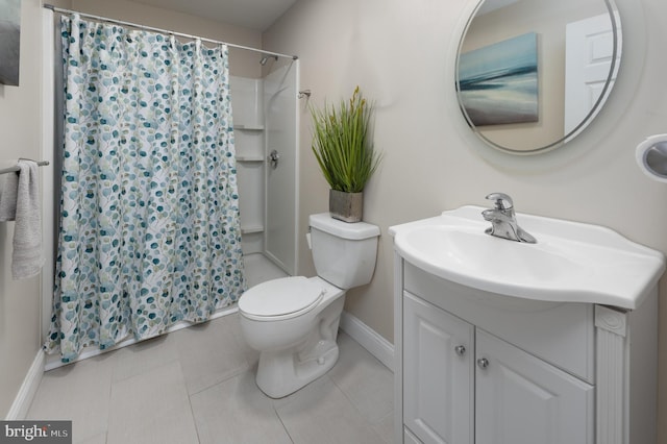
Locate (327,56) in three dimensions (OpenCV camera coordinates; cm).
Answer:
(-4, -111, 205)

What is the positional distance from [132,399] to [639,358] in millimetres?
1888

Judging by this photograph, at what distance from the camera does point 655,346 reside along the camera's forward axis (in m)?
0.82

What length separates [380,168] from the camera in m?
1.68

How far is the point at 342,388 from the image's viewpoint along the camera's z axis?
5.11 feet

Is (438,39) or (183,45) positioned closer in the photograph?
(438,39)

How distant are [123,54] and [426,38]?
5.49 ft

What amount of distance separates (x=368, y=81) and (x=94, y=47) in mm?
1519

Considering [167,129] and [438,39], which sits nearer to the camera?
[438,39]

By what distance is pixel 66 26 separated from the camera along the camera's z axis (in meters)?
1.62

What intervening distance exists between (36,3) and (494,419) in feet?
8.32

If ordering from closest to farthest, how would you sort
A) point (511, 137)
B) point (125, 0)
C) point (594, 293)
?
point (594, 293)
point (511, 137)
point (125, 0)

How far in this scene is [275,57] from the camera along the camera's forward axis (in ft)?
8.70

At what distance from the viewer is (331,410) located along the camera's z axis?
142cm

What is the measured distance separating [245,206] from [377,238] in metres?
1.95

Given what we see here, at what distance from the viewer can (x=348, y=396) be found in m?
1.50

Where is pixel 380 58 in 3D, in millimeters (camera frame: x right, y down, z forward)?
(251, -864, 1619)

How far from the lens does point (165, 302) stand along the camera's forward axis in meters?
1.95

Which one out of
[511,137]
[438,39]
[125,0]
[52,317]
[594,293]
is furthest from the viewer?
[125,0]

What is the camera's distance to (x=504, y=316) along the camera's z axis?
784 mm

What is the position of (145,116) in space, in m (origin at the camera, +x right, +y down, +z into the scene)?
(-1.12, -0.63, 1.82)

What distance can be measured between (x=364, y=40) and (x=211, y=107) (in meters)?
1.07

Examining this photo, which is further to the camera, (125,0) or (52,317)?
(125,0)
